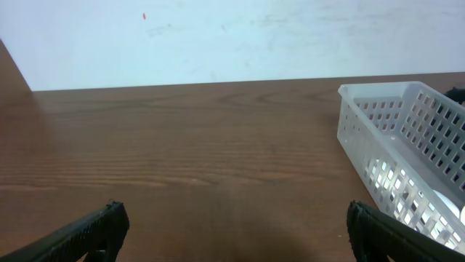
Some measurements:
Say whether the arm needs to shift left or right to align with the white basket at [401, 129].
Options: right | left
right
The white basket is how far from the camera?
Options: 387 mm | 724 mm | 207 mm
387 mm
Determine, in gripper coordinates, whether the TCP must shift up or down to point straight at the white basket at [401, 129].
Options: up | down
down
